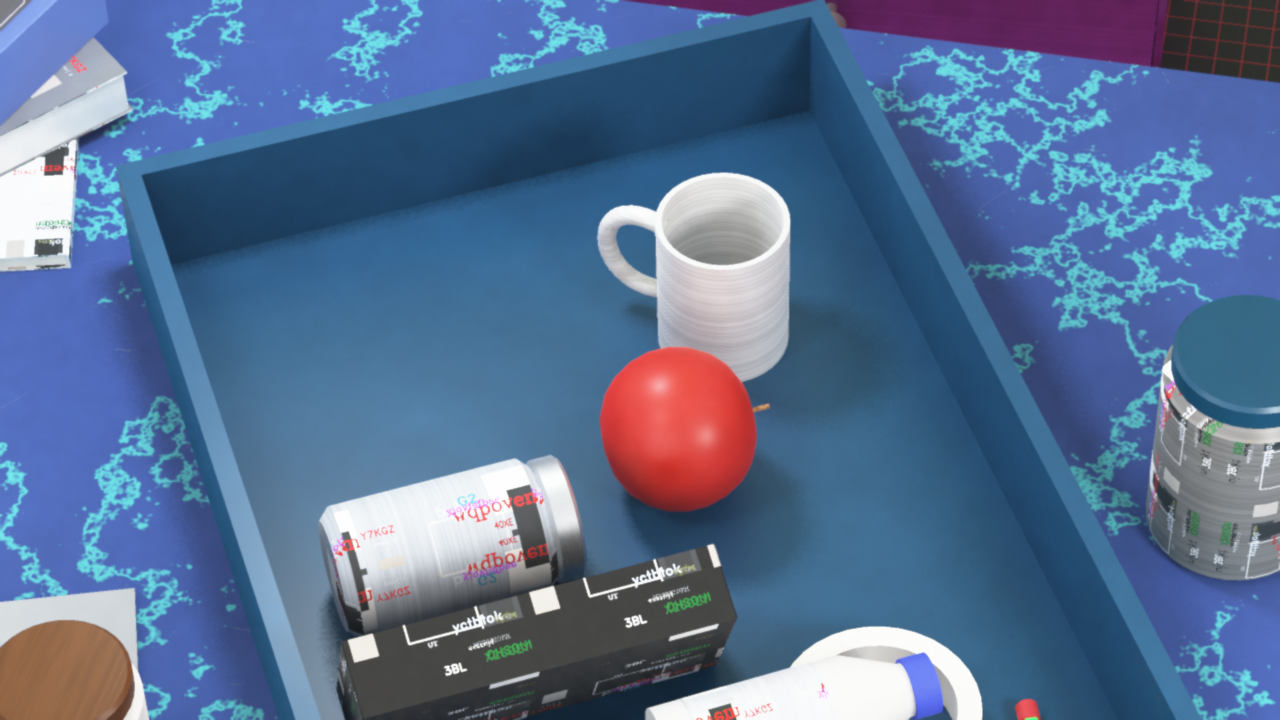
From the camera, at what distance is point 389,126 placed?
2050mm

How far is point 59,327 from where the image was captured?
2048mm

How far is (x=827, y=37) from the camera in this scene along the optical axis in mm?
2079

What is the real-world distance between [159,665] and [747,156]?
1.511ft

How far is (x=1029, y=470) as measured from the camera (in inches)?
74.69

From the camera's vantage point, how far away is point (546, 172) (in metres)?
2.114

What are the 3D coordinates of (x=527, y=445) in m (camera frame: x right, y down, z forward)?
(-0.059, 0.045, 1.981)

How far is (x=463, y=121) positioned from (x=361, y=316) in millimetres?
121

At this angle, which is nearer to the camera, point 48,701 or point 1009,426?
point 48,701

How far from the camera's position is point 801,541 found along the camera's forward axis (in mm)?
1934

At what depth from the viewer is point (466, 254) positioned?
2.074 m

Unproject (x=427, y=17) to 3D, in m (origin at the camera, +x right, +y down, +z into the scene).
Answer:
(-0.123, -0.199, 2.207)

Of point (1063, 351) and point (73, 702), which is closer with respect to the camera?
point (73, 702)

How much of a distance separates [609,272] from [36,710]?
1.539 feet

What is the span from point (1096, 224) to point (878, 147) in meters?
0.143

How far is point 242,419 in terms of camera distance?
78.63 inches

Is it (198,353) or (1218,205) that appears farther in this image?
(1218,205)
